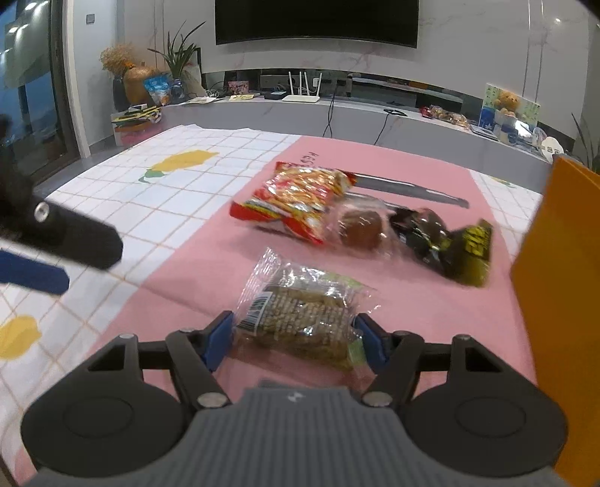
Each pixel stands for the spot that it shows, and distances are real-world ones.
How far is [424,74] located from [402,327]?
5.252ft

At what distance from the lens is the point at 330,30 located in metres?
1.145

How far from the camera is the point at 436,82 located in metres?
1.209

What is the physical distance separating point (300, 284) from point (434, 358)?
0.239ft

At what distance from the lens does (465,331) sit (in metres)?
0.154

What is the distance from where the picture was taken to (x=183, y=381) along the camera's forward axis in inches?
2.46

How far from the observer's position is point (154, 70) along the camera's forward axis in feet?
5.167

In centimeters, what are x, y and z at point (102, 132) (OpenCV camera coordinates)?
(-174.4, -109.0, 192.3)

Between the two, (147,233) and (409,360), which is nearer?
(409,360)

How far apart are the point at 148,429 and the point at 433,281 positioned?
0.643 feet

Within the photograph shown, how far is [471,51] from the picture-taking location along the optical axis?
1.000m

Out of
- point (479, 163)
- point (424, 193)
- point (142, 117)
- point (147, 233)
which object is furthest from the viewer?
point (142, 117)

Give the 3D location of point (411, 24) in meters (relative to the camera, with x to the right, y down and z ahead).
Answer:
(0.585, -1.161, 0.981)

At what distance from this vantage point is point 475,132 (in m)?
1.125

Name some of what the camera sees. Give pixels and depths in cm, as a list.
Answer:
- tabletop (195,262): 20.5 cm

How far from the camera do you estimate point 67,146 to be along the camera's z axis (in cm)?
171.8

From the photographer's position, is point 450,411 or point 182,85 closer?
point 450,411

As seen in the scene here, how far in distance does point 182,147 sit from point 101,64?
2.366 m
